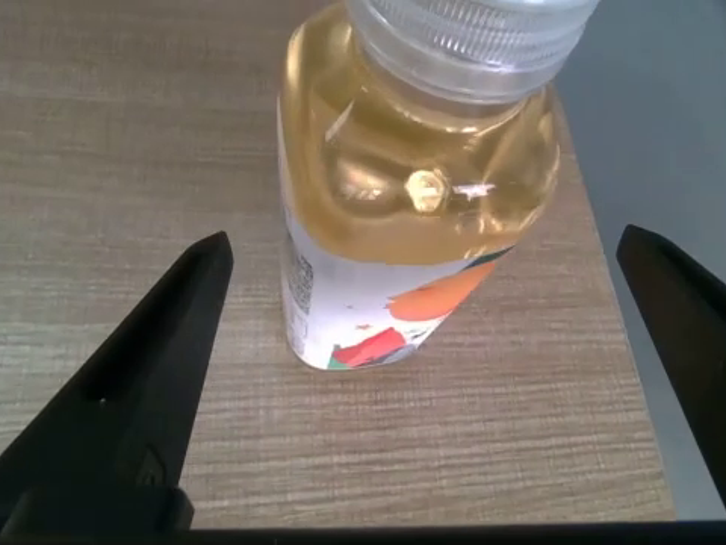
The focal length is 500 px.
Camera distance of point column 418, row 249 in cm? Close to 9.7 centimetres.
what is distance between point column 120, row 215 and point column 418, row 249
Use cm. The distance is about 17.7 centimetres.
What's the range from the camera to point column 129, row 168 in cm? That's 23.5 centimetres.
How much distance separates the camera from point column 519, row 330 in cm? It's about 24.1 centimetres away.
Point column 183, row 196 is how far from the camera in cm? Roughly 23.4 centimetres.
